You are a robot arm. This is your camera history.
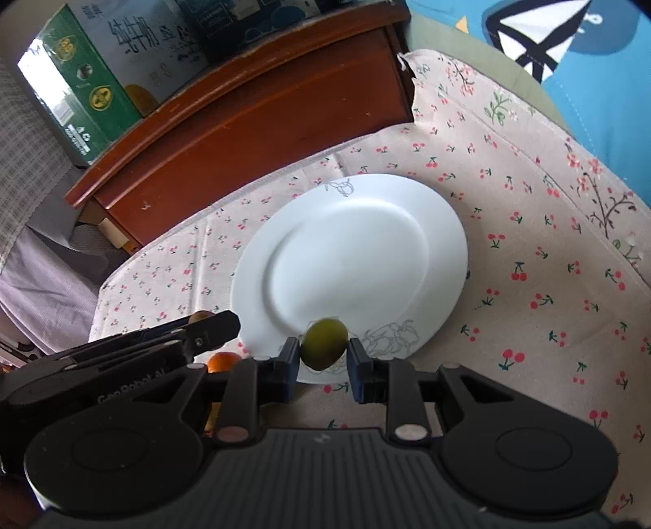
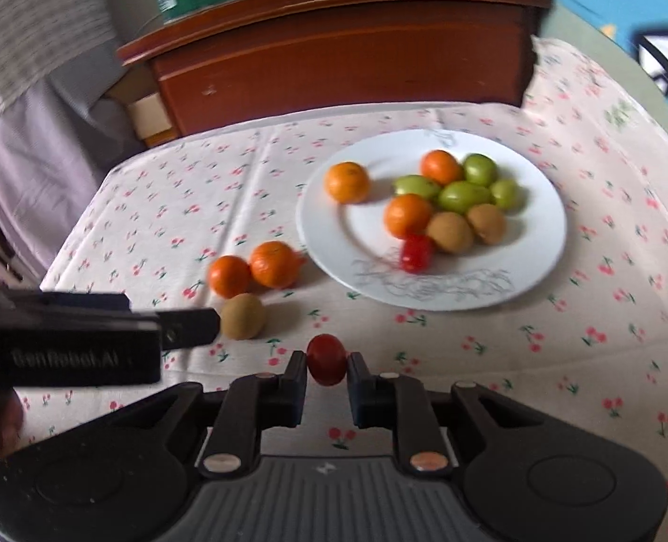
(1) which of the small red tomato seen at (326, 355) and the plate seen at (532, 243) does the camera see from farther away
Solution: The plate is farther.
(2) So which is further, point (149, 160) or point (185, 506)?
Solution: Point (149, 160) lies farther out.
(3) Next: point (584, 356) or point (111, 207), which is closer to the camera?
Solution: Point (584, 356) is closer to the camera.
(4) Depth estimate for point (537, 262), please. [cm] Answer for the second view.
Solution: I'd estimate 19.7 cm.
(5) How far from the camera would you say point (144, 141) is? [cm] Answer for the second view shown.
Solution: Close to 54.0 cm.
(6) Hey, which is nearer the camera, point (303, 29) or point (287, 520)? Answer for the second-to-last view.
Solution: The closer one is point (287, 520).
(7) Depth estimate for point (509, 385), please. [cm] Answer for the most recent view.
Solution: I'd say 16.2 cm.
